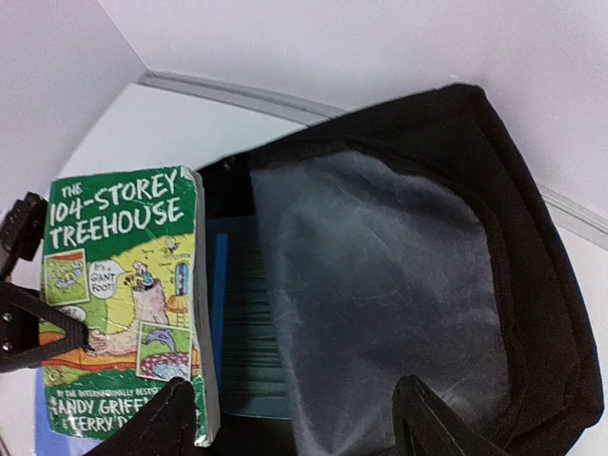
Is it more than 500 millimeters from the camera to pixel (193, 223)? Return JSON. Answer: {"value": false}
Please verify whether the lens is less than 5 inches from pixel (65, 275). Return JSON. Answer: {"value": false}
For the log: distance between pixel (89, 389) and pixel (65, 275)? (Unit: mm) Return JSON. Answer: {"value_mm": 85}
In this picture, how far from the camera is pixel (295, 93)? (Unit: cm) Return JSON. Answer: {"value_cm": 43.8}
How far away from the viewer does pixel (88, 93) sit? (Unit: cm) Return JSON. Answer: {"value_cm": 52.8}
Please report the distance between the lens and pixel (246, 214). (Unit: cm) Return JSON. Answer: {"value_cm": 30.7}
